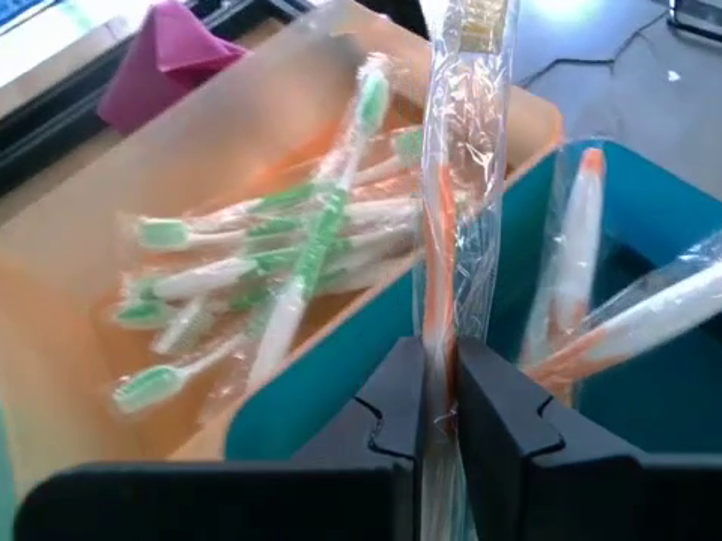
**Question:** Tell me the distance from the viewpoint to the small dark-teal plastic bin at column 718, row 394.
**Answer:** 17.4 cm.

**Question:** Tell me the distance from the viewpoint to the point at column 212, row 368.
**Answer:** 24.2 cm.

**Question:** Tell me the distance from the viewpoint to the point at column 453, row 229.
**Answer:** 10.8 cm.

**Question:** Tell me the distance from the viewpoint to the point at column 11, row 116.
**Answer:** 43.7 cm.

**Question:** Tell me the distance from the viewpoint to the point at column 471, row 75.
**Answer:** 11.6 cm.

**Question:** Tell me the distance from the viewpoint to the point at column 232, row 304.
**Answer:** 25.9 cm.

